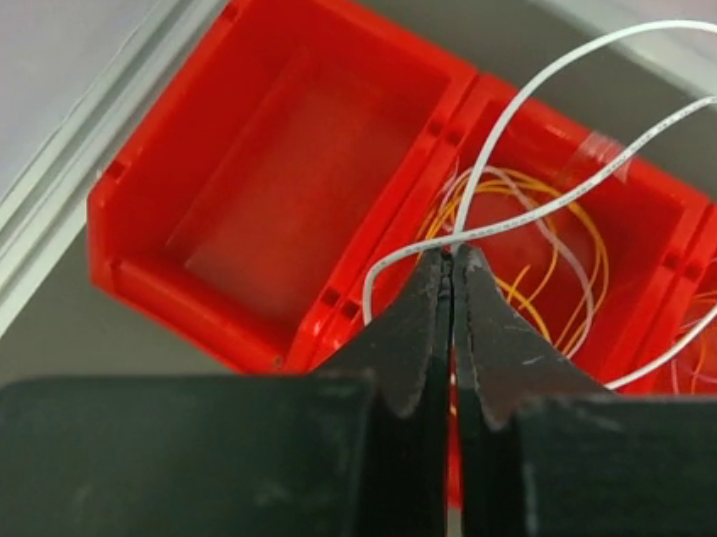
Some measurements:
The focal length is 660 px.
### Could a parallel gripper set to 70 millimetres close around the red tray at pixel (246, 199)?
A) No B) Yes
A)

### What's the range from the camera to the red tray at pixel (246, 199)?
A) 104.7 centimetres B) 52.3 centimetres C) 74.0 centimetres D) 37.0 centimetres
D)

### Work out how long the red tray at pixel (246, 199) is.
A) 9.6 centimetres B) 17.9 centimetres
B)

